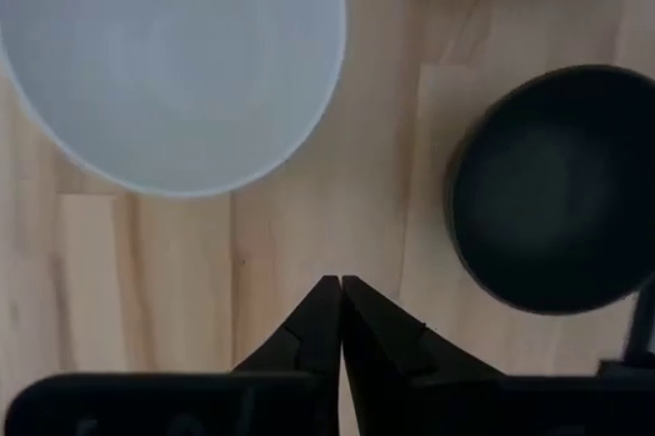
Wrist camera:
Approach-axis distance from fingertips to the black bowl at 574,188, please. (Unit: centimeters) 19.7
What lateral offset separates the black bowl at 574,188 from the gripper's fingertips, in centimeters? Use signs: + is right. 18.9
